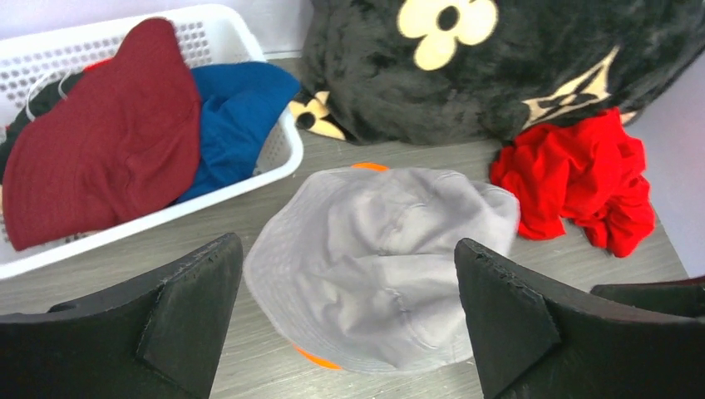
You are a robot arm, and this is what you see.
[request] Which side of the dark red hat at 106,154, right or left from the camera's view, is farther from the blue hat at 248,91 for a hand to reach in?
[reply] left
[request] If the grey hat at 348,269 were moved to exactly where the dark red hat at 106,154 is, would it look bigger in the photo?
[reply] no
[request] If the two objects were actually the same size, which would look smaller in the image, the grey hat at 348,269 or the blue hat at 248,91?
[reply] the blue hat
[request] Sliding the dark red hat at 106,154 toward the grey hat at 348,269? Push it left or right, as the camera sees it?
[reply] right
